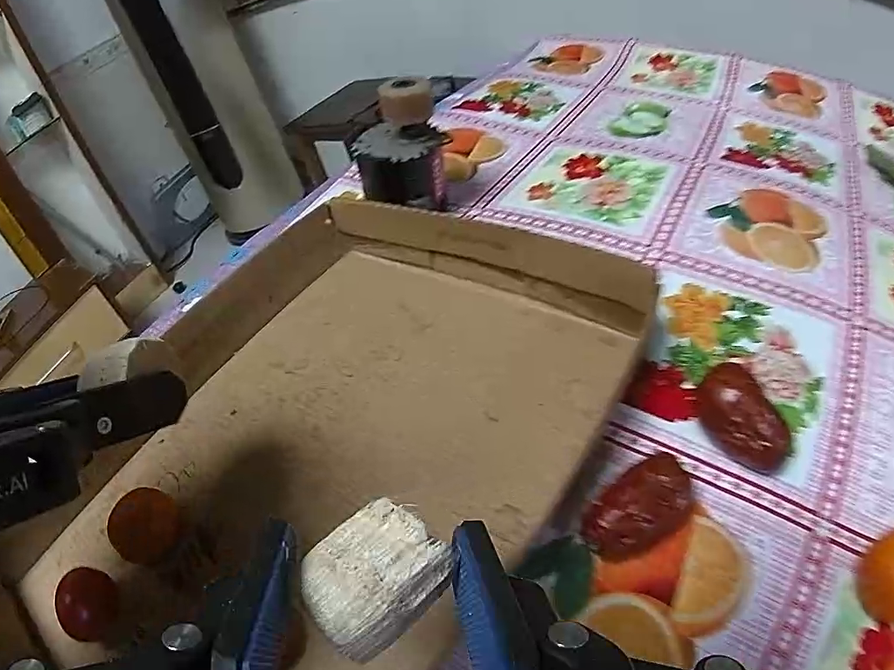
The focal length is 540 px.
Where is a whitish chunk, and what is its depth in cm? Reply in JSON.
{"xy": [378, 587], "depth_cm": 10.2}
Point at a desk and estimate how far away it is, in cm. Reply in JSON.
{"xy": [791, 339], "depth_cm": 19.5}
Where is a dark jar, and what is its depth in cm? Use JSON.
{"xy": [400, 174], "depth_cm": 30.6}
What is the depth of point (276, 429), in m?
0.249
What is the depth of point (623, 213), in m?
0.288
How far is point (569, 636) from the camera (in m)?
0.077
